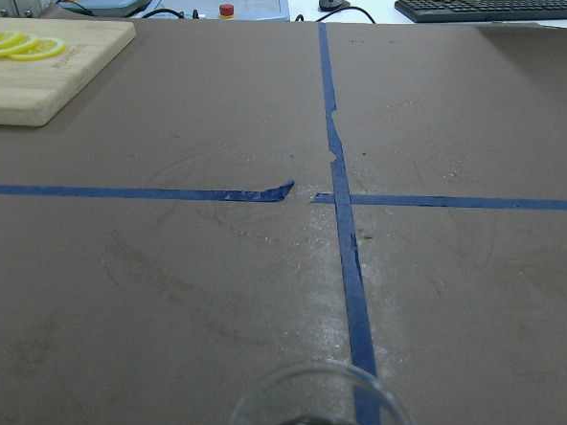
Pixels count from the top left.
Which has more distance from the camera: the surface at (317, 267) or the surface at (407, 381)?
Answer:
surface at (317, 267)
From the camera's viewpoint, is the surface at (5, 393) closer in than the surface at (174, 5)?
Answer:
yes
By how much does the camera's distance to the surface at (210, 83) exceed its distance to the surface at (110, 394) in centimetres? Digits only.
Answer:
25.1
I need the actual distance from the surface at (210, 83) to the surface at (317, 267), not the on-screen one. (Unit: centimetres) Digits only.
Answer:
26.4
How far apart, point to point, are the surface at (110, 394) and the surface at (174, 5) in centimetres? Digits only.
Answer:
93.3
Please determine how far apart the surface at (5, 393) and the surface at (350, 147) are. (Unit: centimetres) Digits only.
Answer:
26.5
